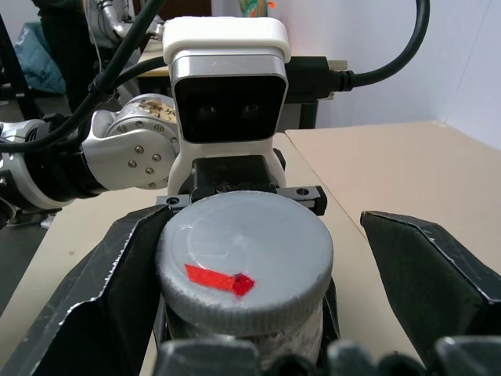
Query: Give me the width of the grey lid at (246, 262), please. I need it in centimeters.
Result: I'd put it at 4.1 cm.
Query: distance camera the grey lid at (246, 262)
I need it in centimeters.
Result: Somewhere near 7.2 cm.
